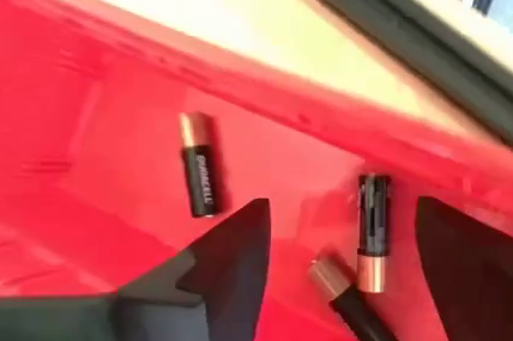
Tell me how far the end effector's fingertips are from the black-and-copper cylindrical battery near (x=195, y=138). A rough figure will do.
It's 10 centimetres.
